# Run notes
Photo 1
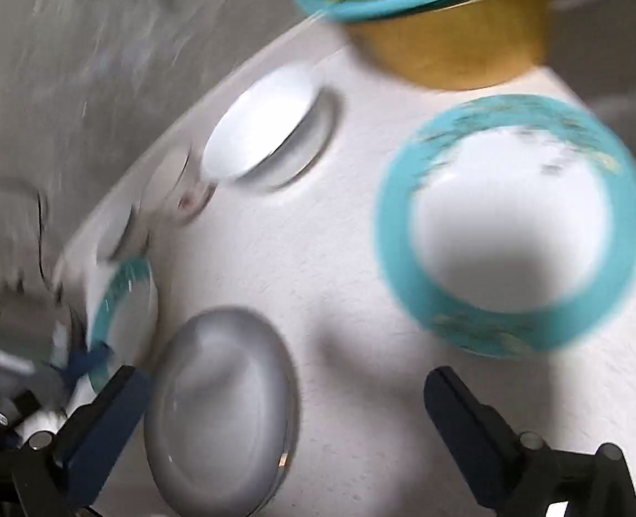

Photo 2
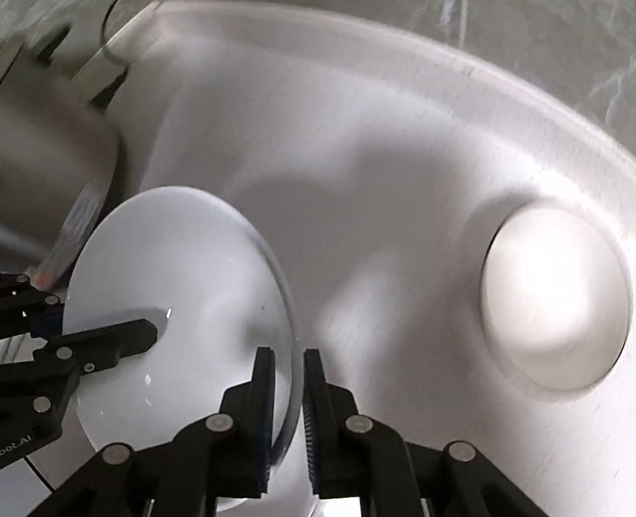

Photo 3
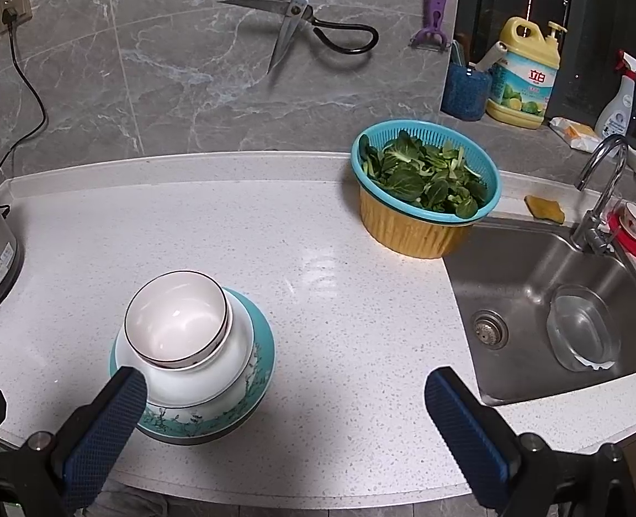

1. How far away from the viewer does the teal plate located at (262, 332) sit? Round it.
It's roughly 0.40 m from the lens.
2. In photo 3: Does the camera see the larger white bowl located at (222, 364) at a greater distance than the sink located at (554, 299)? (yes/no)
No
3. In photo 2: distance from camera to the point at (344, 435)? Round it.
The point at (344, 435) sits about 0.07 m away.
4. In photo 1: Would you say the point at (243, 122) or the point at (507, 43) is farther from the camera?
It's the point at (243, 122).
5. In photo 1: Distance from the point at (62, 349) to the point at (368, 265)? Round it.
Best guess: 0.60 m.
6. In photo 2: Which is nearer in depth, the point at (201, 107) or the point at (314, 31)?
Going with the point at (314, 31).
